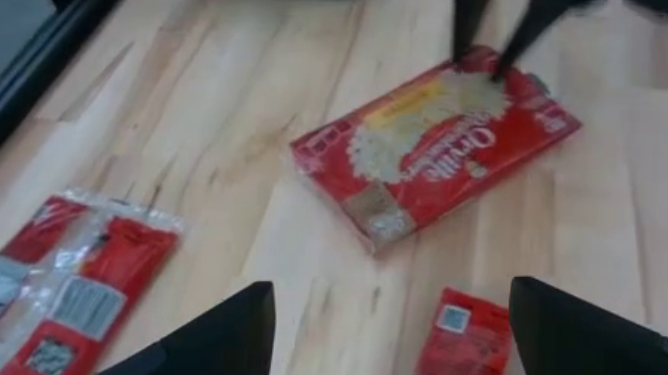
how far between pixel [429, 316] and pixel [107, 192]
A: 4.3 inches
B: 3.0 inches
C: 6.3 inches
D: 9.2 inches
D: 9.2 inches

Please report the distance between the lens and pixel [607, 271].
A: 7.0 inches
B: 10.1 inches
B: 10.1 inches

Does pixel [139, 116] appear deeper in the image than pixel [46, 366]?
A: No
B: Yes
B: Yes

